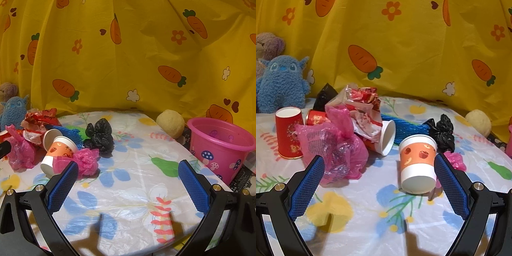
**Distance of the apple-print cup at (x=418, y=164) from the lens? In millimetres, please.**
Looks like 208 mm.

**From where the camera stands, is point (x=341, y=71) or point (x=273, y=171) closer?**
Should be point (x=273, y=171).

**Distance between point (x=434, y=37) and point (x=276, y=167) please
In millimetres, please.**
Roughly 560 mm in a straight line.

